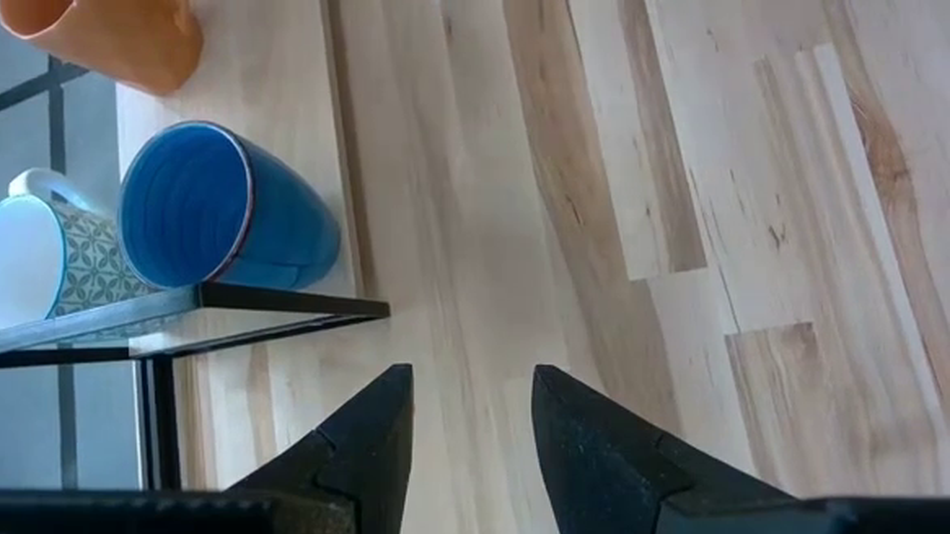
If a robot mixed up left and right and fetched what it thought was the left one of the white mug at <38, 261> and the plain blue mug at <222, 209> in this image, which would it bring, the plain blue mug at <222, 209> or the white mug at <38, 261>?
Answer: the plain blue mug
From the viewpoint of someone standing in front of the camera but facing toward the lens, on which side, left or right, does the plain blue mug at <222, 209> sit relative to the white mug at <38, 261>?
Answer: left
